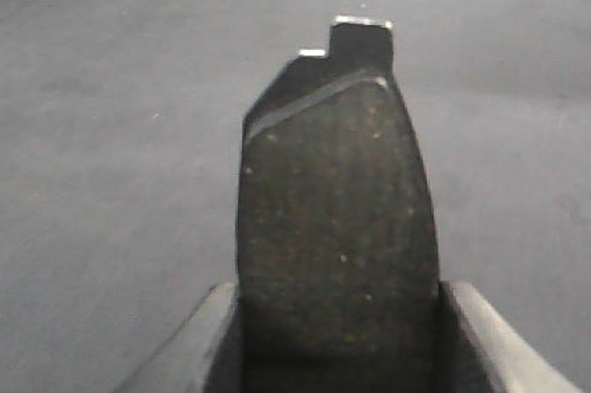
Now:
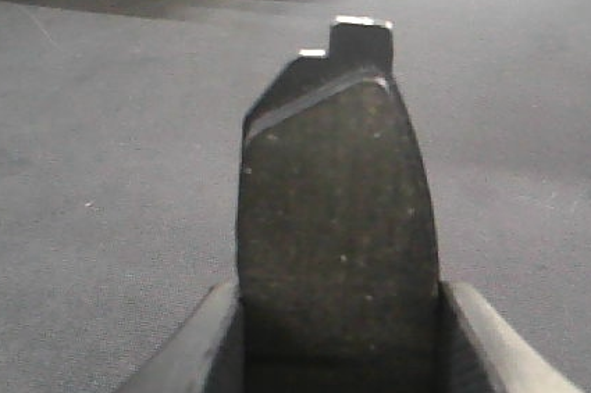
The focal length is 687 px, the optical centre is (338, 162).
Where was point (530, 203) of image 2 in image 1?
[509, 113]
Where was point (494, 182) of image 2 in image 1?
[480, 100]
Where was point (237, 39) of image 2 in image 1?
[259, 0]
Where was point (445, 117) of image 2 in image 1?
[440, 56]
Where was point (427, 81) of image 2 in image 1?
[424, 30]
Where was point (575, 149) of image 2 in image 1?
[546, 77]
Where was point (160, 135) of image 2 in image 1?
[205, 69]
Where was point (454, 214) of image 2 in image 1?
[448, 121]
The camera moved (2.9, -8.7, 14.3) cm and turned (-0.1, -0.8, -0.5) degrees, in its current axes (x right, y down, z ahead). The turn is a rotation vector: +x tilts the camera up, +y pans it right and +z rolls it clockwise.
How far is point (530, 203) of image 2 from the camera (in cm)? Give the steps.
Same point in image 1: (509, 113)
Lens distortion: small
With the camera's turn undone = (509, 113) rotated by (0.1, 0.8, 0.5) degrees = (520, 113)
Shift in y = 113 - 203 = -90 px
Pixels from centre = 113 - 162 = -49 px
Depth = (focal length × move down - pixels from centre × move ahead) / shift = (687 × (-8.7) - (-49) × 14.3) / (-90) = (-5976.9 - (-700.7)) / (-90) = -5276.2 / (-90) = 58.6 cm
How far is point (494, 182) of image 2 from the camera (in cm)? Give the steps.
Same point in image 1: (480, 100)
Lens distortion: small
With the camera's turn undone = (480, 100) rotated by (0.1, 0.8, 0.5) degrees = (491, 100)
Shift in y = 100 - 182 = -82 px
Pixels from centre = 100 - 162 = -62 px
Depth = (focal length × move down - pixels from centre × move ahead) / shift = (687 × (-8.7) - (-62) × 14.3) / (-82) = (-5976.9 - (-886.6)) / (-82) = -5090.3 / (-82) = 62.1 cm
